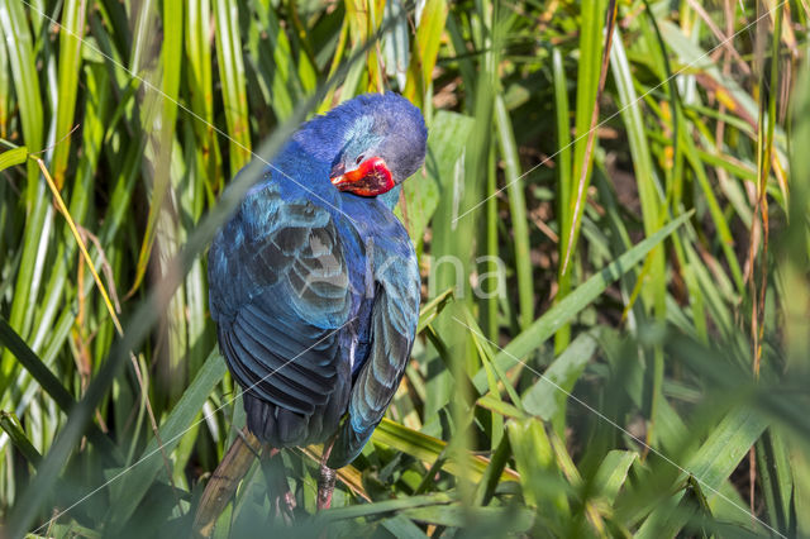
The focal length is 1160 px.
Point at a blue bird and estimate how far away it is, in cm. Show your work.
Location: (323, 278)
Opposite edges: (327, 502), (353, 100)
Size in the image = √((353 − 327)² + (502 − 100)²) = 403 px
Actual size ≈ 30.0 cm
Distance = focal length × actual size / size in the image = 1160 × 30.0 / 403 = 86.4 cm
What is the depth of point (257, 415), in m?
0.845
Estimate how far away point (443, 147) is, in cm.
107.2
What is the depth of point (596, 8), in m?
1.056
